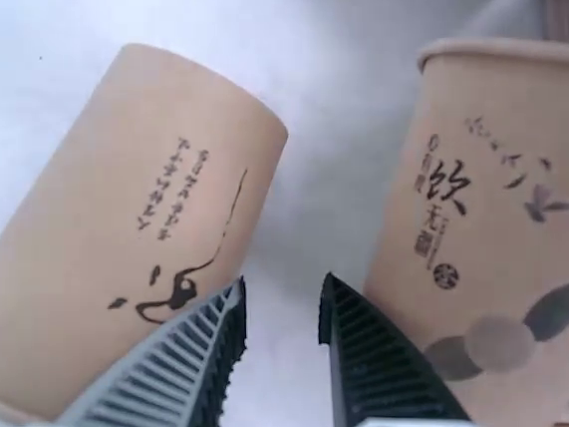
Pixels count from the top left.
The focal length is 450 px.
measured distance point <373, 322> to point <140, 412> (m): 0.070
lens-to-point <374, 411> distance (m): 0.110
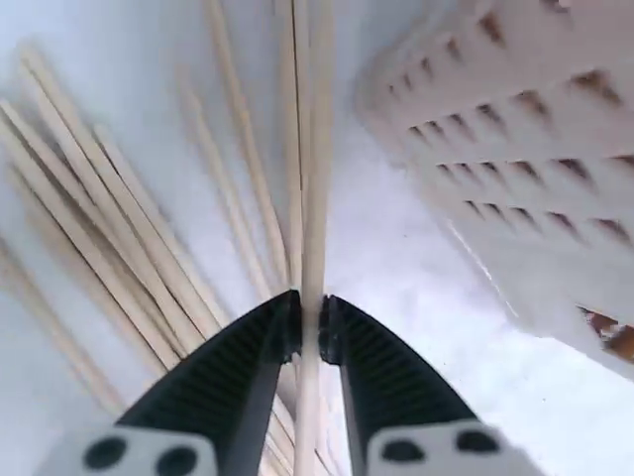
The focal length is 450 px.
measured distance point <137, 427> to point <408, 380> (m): 0.054
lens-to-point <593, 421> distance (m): 0.211
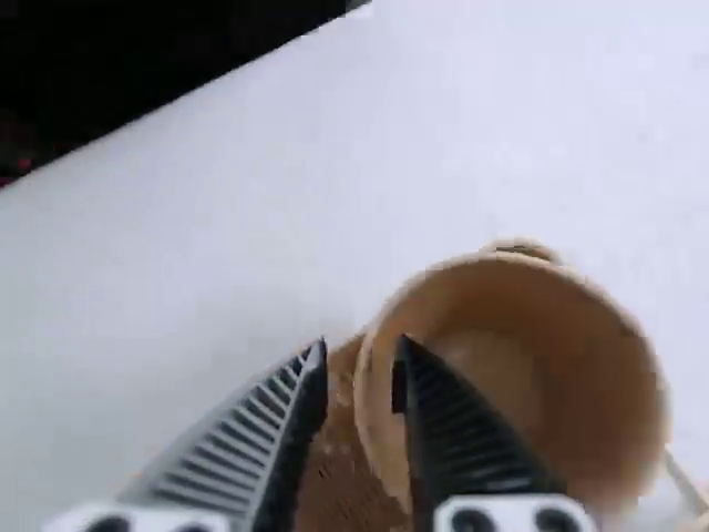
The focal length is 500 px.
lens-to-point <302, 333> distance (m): 0.261
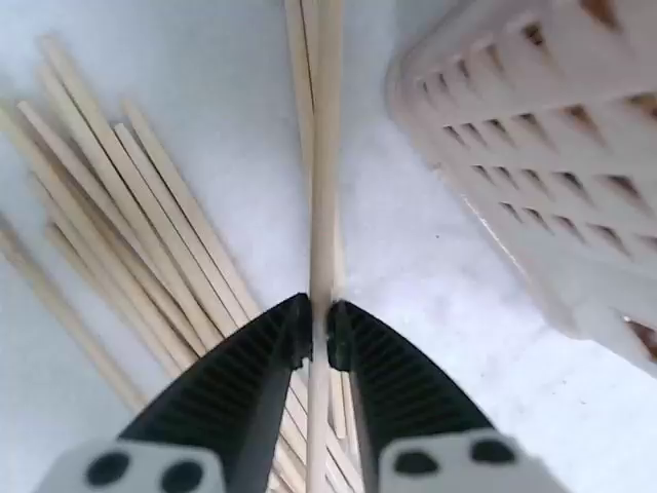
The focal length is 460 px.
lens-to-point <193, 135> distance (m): 0.160
